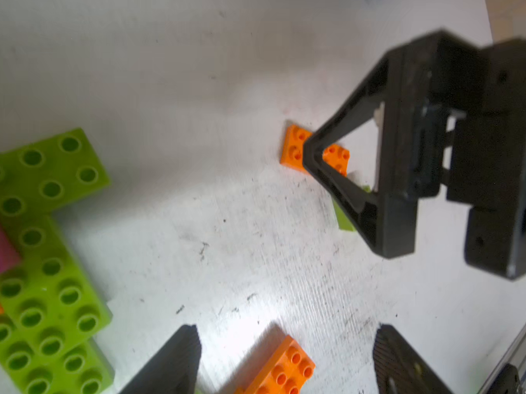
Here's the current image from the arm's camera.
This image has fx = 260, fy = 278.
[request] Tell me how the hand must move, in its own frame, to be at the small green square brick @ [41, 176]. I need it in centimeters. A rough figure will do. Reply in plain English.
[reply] Roughly 12 cm to the left, 4 cm up and 5 cm forward.
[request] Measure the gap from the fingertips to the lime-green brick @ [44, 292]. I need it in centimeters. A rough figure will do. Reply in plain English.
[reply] Approximately 12 cm.
